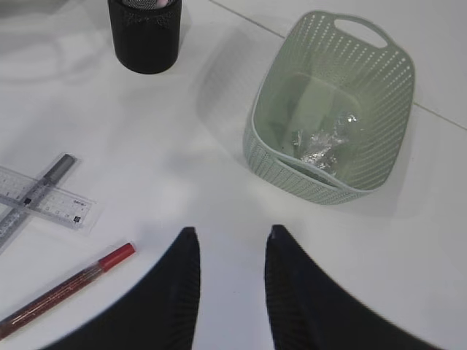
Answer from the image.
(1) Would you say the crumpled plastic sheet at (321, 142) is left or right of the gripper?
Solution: right
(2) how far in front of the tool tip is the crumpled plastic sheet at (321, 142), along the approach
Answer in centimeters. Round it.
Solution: 28
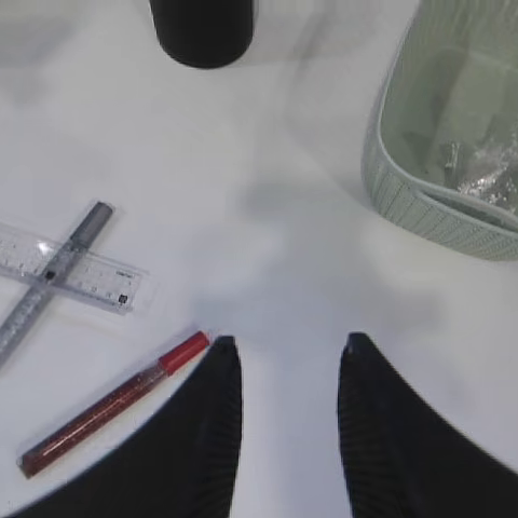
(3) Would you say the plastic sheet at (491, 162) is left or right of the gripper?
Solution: right
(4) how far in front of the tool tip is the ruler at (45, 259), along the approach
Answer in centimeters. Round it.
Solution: 23
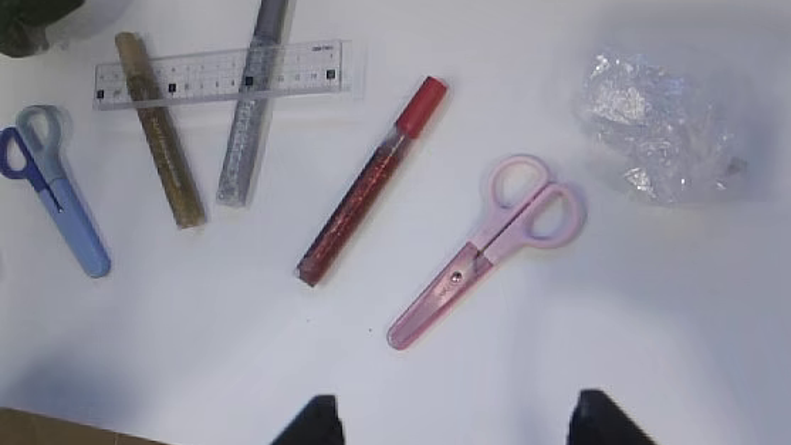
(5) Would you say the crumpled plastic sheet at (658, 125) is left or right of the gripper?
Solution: right
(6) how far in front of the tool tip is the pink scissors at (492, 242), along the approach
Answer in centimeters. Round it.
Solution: 23
